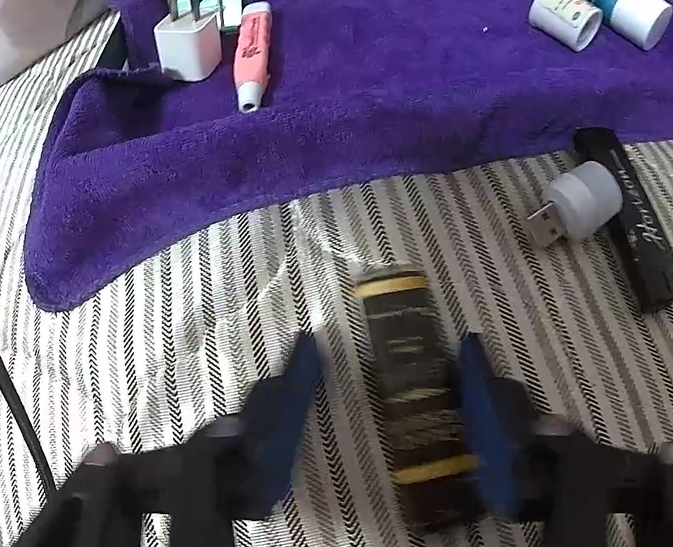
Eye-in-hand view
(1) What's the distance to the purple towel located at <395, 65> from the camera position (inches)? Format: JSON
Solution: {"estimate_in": 7.1}
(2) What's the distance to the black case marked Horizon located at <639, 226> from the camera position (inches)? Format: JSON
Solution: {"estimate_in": 4.9}
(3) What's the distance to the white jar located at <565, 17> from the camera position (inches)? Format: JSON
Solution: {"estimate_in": 6.5}
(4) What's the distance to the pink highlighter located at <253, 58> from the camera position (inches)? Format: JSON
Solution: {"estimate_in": 6.9}
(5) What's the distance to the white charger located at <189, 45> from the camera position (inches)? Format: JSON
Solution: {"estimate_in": 6.7}
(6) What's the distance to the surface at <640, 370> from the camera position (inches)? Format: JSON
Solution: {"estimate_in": 4.5}
